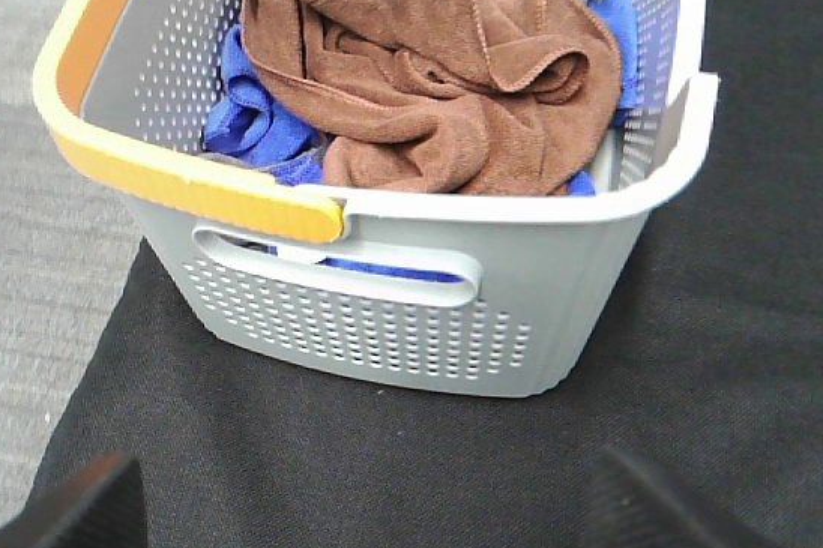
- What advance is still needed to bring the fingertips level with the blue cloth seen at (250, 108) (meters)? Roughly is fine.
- I'd say 0.38 m.
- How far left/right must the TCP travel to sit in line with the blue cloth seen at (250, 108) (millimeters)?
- 67 mm to the left, approximately.
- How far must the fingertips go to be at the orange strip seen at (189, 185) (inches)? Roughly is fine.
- Around 7 in, I'd say.
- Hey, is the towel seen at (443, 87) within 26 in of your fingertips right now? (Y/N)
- Y.
